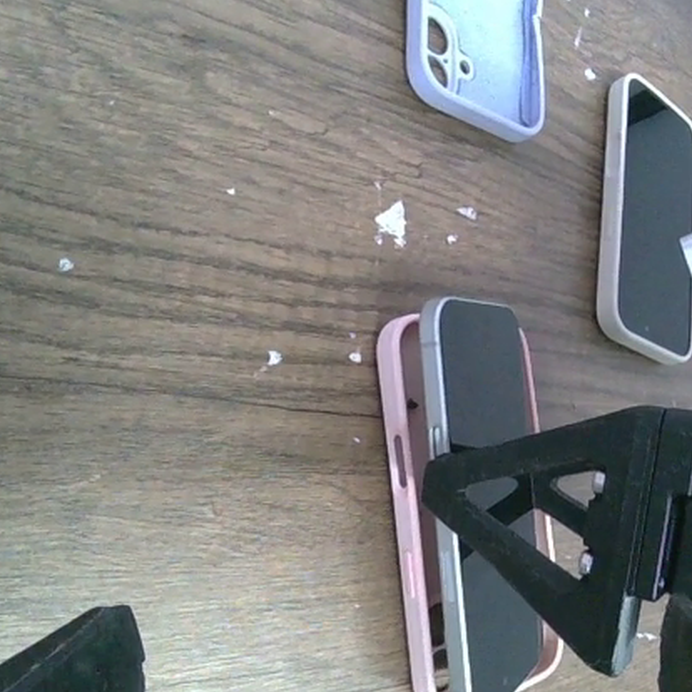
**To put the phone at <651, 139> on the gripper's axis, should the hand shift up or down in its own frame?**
Up.

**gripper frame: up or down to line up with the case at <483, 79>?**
Up.

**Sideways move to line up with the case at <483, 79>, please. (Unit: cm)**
Right: 3.9 centimetres.

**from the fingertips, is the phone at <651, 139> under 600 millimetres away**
Yes.

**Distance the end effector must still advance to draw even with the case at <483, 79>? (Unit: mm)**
255 millimetres.

